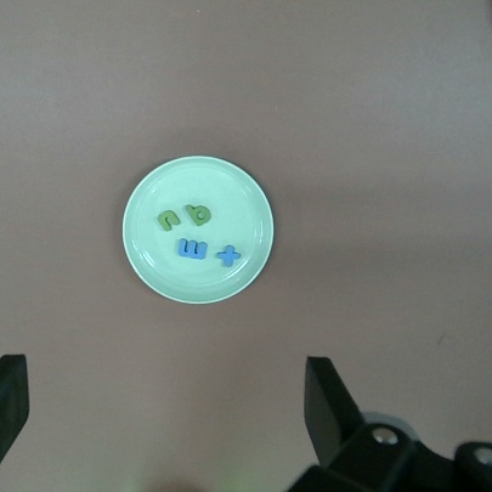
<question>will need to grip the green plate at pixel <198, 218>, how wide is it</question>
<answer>20 cm</answer>
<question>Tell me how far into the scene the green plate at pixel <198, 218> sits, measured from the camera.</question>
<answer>64 cm</answer>
